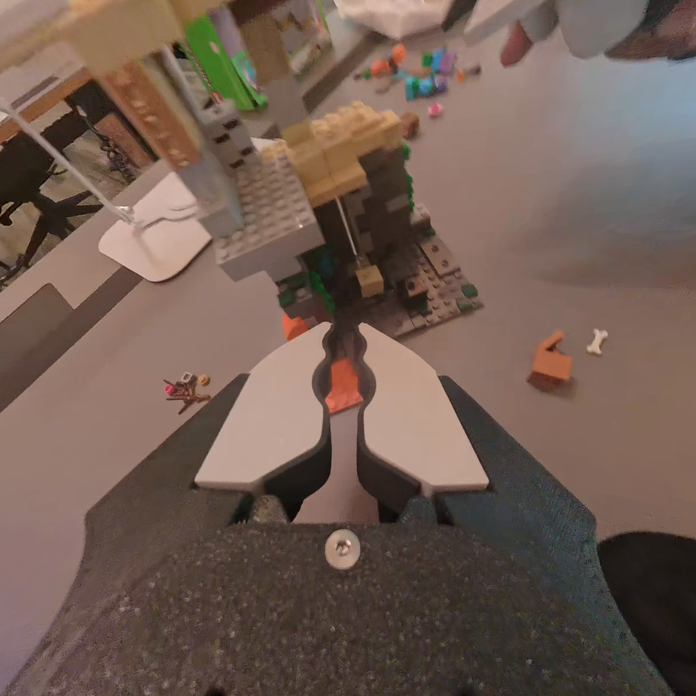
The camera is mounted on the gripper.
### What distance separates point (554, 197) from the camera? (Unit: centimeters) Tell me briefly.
The camera is 22.0 centimetres from point (554, 197).

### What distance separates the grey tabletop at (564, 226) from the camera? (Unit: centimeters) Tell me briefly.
The camera is 20.7 centimetres from the grey tabletop at (564, 226).

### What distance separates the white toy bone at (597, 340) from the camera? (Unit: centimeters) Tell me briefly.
The camera is 16.5 centimetres from the white toy bone at (597, 340).

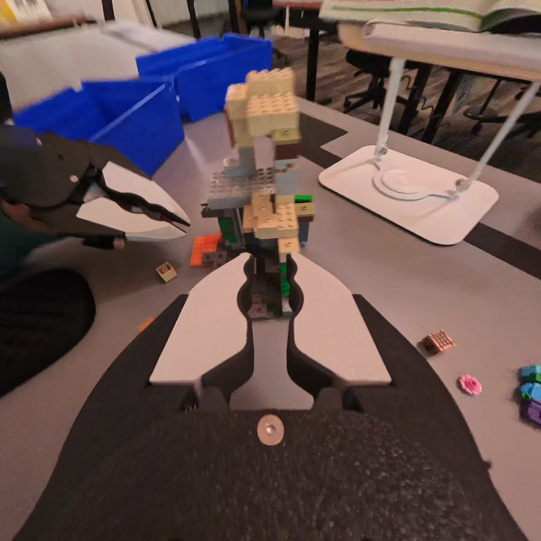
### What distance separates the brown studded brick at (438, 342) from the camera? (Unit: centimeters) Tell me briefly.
The camera is 20.0 centimetres from the brown studded brick at (438, 342).

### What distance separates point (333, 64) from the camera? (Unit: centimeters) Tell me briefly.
The camera is 314.7 centimetres from point (333, 64).

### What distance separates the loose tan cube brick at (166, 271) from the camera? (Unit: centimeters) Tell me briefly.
The camera is 27.3 centimetres from the loose tan cube brick at (166, 271).

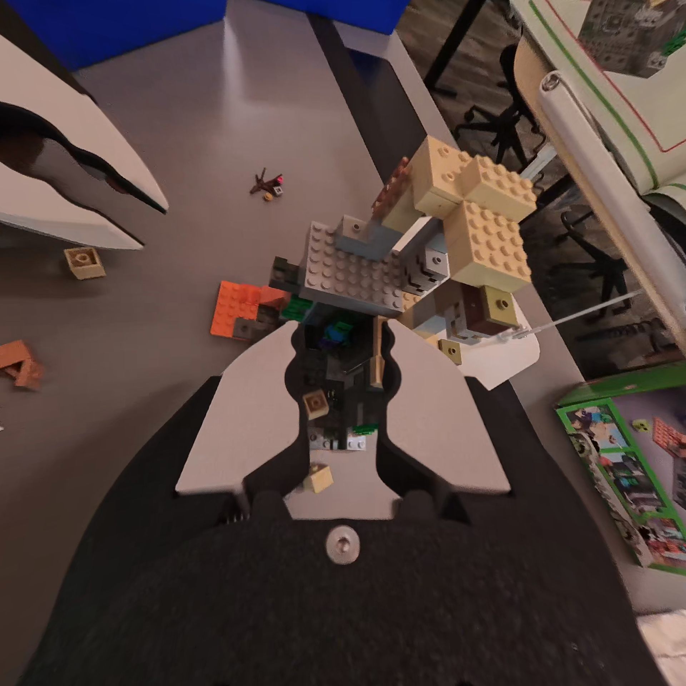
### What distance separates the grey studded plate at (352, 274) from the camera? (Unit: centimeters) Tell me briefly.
The camera is 17.6 centimetres from the grey studded plate at (352, 274).

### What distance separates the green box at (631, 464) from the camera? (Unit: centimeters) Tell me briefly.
The camera is 30.2 centimetres from the green box at (631, 464).

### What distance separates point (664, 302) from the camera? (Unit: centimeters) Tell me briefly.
The camera is 19.3 centimetres from point (664, 302).

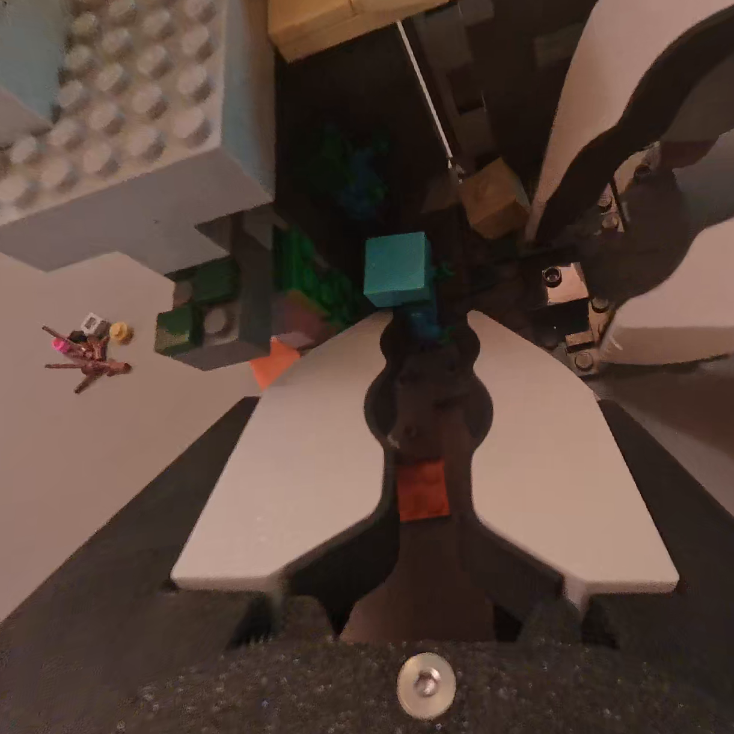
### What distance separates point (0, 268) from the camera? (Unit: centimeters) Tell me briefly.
The camera is 25.8 centimetres from point (0, 268).

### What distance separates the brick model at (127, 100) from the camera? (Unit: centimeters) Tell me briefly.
The camera is 8.0 centimetres from the brick model at (127, 100).

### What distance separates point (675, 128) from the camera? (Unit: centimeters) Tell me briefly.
The camera is 11.2 centimetres from point (675, 128).

